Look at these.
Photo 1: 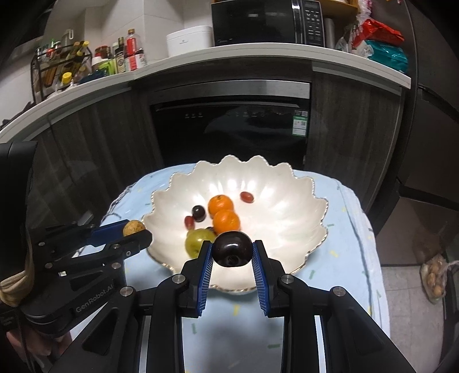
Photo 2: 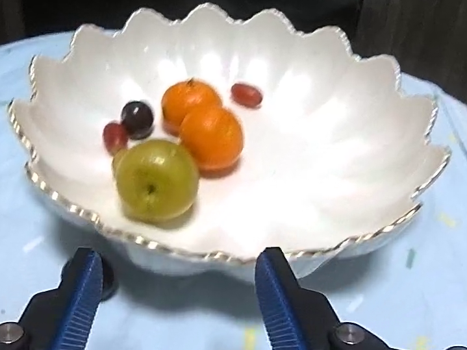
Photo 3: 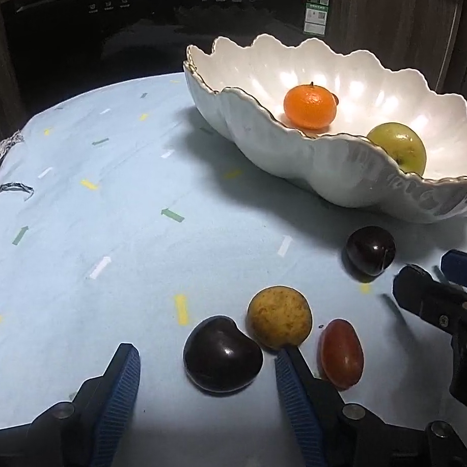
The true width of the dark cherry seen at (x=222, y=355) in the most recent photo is 2.9 cm.
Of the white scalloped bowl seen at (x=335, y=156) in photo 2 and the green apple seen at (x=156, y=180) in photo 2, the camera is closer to the green apple.
